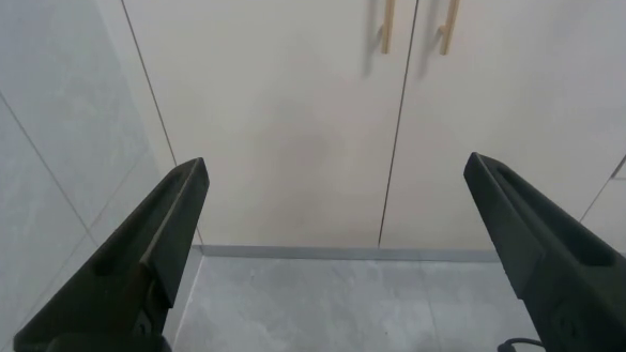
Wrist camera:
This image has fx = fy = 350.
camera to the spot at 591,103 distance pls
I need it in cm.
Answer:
roughly 53.4 cm
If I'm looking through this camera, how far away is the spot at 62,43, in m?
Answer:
roughly 0.374 m
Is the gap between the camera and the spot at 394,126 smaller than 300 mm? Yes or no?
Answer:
no
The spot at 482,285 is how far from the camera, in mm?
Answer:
roughly 792 mm
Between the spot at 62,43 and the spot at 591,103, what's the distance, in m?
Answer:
roughly 0.718 m
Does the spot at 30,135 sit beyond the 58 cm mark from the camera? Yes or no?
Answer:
no
